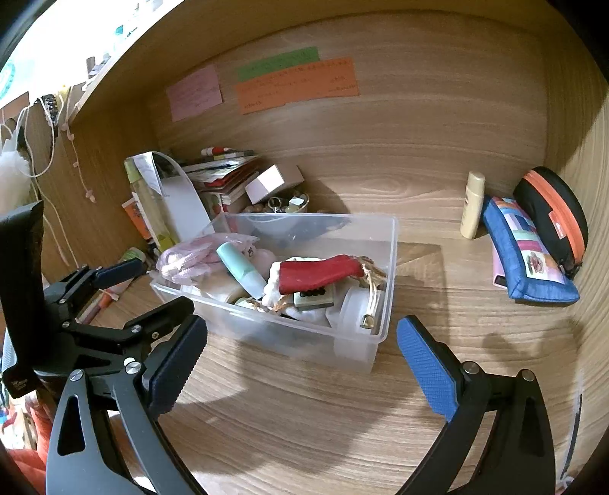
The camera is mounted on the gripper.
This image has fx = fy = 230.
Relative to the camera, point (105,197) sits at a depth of 0.351 metres.
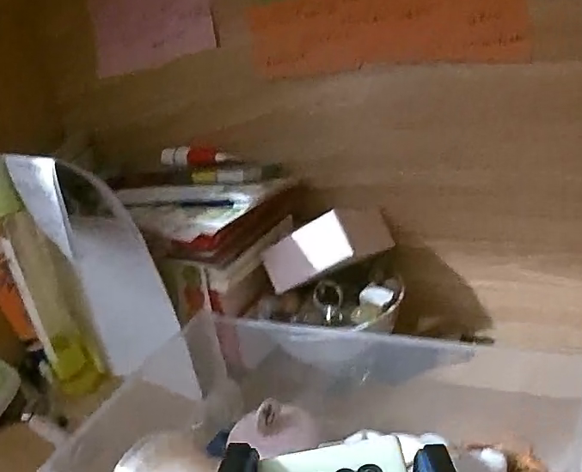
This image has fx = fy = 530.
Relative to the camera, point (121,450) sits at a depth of 0.286 metres.
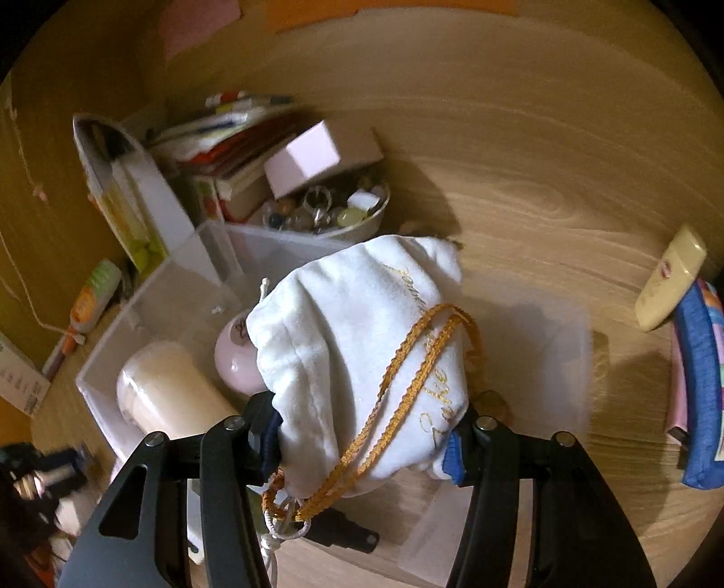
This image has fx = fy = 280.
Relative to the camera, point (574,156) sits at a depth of 0.143 metres.
